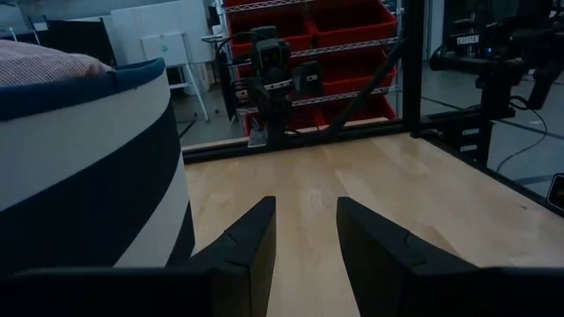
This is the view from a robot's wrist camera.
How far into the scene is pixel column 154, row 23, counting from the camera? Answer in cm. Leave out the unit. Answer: 424.2
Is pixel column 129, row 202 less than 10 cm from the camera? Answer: No.
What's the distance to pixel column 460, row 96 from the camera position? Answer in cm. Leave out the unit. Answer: 385.7
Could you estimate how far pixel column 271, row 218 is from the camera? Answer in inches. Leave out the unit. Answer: 3.4
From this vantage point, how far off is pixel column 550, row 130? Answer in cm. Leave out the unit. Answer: 249.9
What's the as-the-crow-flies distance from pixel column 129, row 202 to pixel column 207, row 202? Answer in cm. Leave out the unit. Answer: 37.2
